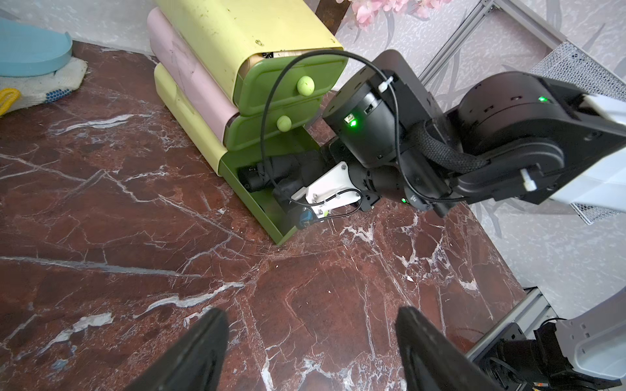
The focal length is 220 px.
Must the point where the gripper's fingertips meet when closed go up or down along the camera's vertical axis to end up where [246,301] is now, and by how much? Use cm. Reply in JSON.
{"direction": "down", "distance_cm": 9.2}

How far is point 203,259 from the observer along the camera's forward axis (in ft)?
1.030

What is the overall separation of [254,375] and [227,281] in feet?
0.377

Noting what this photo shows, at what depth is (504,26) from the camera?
2.135ft

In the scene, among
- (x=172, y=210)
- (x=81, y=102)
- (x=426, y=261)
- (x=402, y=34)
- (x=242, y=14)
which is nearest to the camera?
(x=242, y=14)

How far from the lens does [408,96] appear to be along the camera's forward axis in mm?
155

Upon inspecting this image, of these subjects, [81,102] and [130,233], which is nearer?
[130,233]

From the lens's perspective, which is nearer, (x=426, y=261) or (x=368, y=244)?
(x=368, y=244)

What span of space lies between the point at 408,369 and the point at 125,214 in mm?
367

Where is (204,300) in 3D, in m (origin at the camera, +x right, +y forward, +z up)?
(-0.142, 0.291, -0.132)

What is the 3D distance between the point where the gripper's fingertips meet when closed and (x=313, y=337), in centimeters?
27.2

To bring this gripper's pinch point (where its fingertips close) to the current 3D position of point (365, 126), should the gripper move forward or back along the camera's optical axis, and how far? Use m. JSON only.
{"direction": "forward", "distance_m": 0.073}

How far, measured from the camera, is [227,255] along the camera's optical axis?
0.330 metres

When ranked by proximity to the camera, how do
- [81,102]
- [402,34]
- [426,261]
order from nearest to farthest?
[81,102], [426,261], [402,34]

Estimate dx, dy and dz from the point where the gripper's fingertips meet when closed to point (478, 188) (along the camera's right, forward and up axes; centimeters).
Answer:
(12.0, 6.2, 5.5)

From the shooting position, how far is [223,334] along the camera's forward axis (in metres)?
0.093

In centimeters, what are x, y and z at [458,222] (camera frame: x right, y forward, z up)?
(42.5, 63.5, -7.6)

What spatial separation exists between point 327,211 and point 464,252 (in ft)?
1.633

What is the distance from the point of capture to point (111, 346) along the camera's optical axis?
0.236m

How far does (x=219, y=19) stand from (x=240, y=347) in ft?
1.177

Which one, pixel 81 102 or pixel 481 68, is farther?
pixel 481 68

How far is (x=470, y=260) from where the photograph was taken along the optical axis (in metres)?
0.571

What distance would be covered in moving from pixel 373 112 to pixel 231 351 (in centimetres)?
30.6

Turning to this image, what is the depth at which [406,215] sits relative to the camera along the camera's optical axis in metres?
0.554

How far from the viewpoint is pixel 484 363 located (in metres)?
0.413

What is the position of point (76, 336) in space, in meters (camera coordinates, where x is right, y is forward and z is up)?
(-0.248, 0.229, -0.139)

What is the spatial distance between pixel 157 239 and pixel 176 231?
0.024 meters
